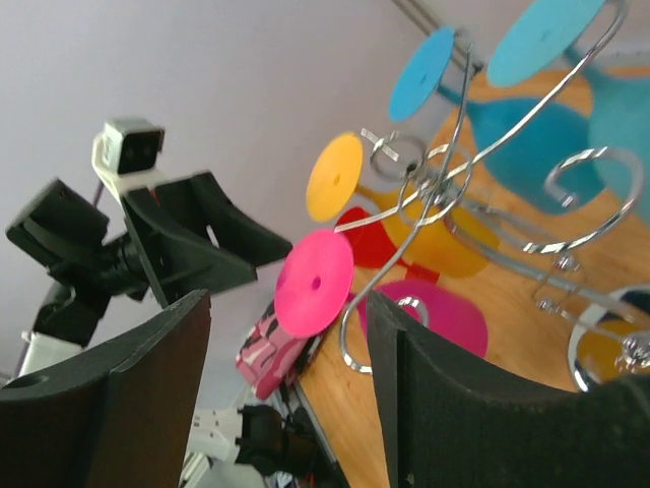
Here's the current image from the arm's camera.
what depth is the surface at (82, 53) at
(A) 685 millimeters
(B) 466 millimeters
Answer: A
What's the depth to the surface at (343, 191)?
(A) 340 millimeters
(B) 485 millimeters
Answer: A
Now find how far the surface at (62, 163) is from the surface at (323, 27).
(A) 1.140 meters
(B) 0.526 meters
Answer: B
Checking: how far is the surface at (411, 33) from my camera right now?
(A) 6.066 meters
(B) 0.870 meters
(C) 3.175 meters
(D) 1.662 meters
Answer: B
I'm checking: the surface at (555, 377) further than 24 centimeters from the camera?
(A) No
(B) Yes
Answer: B
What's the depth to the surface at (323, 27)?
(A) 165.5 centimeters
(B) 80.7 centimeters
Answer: B
